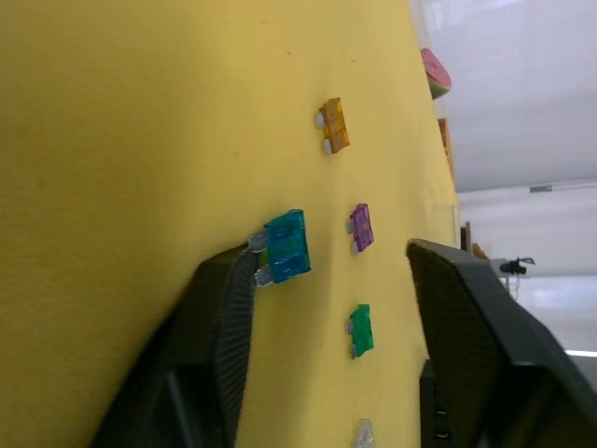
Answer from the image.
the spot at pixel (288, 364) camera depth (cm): 10.1
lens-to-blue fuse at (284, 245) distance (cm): 9.8
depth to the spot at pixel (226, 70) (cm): 8.9
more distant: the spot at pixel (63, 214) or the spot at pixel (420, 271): spot at pixel (420, 271)
